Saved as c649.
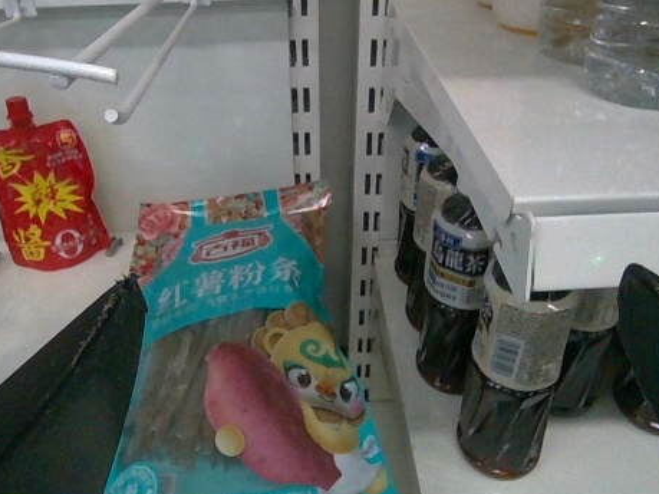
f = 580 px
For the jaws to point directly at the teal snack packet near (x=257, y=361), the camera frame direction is down.
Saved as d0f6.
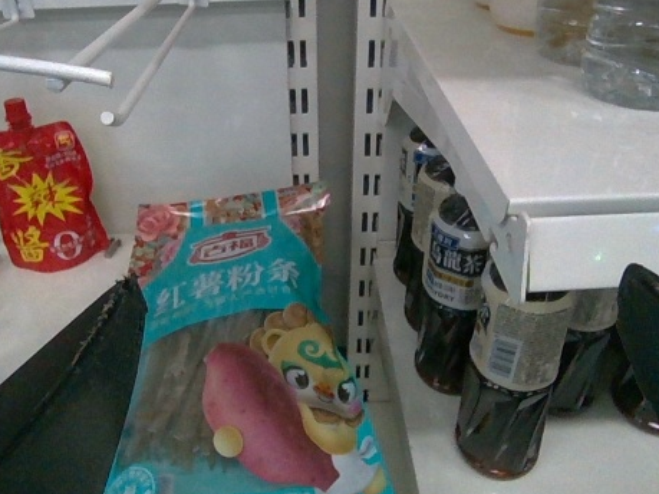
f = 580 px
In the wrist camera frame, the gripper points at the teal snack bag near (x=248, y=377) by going down.
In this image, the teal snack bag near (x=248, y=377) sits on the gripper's left.
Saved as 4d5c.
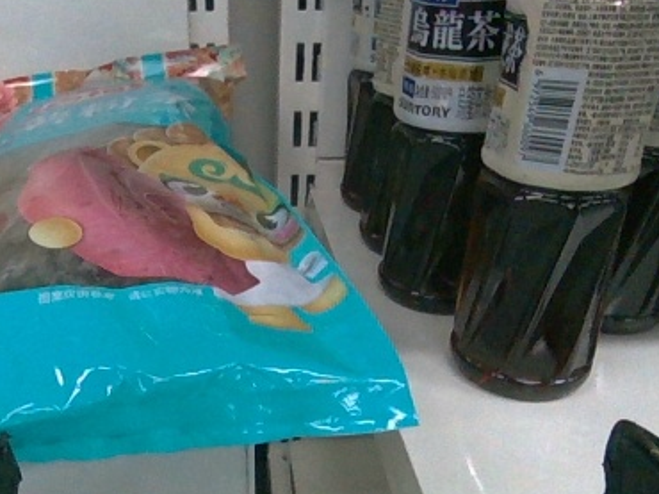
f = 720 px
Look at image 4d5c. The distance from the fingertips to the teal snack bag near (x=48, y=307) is 13.9 centimetres.
